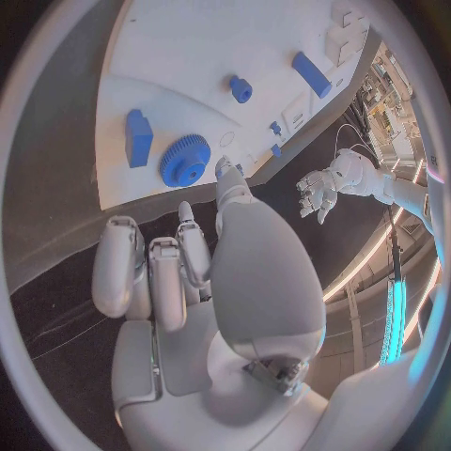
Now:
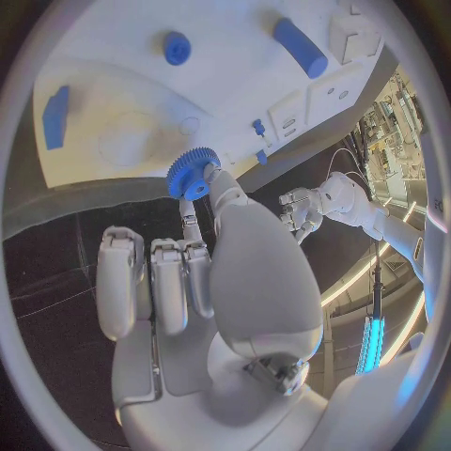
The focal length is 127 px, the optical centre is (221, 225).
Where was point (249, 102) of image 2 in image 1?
[269, 111]
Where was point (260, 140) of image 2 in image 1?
[275, 137]
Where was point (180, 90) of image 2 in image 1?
[225, 113]
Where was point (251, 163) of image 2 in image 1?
[267, 157]
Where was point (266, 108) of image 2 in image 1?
[280, 111]
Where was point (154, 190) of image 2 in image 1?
[191, 197]
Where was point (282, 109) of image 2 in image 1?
[292, 109]
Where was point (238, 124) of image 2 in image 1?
[260, 129]
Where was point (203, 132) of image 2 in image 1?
[235, 141]
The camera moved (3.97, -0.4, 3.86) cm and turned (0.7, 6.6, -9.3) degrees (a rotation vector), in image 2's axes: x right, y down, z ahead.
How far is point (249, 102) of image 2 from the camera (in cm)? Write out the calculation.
In image 1: (269, 111)
Lens distortion: too large to triangulate
Depth by eye ≈ 12.2 cm
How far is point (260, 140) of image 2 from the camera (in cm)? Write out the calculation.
In image 1: (275, 137)
Lens distortion: too large to triangulate
Depth by eye ≈ 21.9 cm
